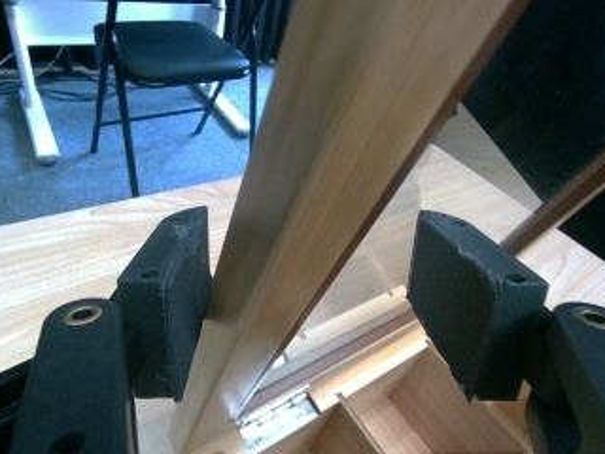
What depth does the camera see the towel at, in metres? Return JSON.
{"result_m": null}
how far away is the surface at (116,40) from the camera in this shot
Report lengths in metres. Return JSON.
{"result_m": 0.991}
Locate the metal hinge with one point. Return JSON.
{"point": [276, 422]}
